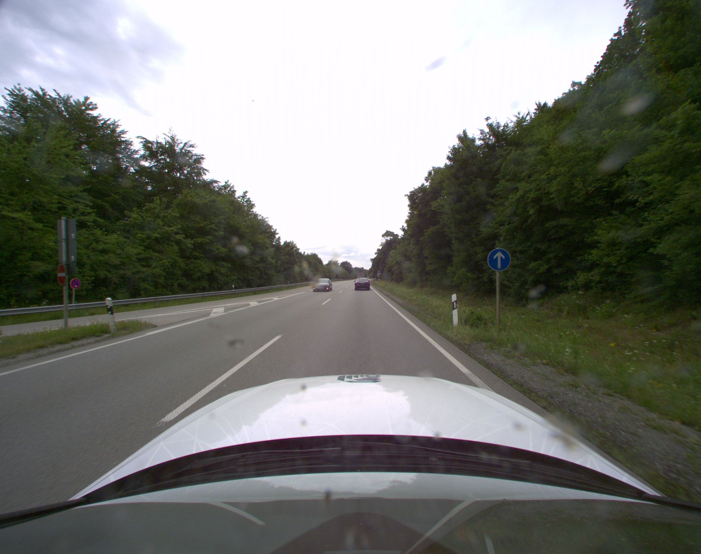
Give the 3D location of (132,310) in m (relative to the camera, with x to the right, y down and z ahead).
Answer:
(-14.33, 2.20, 16.86)

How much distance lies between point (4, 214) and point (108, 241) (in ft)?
22.4

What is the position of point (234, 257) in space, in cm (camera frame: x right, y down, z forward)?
(-1386, -198, 3016)

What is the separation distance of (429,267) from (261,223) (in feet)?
91.0

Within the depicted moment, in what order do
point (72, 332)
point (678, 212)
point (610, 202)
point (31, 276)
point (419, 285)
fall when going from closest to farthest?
point (678, 212), point (72, 332), point (610, 202), point (31, 276), point (419, 285)

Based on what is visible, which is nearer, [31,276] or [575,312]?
[575,312]

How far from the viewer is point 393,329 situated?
7.60 meters

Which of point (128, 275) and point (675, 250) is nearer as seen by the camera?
point (675, 250)

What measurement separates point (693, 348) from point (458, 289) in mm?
15587

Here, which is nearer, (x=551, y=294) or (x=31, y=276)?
(x=551, y=294)

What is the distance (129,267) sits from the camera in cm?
1966

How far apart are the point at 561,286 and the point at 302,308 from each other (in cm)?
1106

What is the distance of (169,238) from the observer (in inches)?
894

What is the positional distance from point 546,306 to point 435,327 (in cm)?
455

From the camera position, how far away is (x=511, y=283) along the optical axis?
1067 centimetres

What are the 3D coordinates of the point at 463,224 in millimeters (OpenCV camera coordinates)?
(5771, -2661, 13954)

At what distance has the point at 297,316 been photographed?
33.9ft

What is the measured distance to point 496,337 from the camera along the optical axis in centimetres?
596

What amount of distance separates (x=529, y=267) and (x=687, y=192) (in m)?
5.33

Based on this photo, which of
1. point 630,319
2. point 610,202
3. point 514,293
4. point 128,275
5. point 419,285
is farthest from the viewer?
point 419,285

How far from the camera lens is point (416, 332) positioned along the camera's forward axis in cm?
714

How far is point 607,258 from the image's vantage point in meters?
6.92

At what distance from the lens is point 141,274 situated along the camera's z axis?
68.0ft
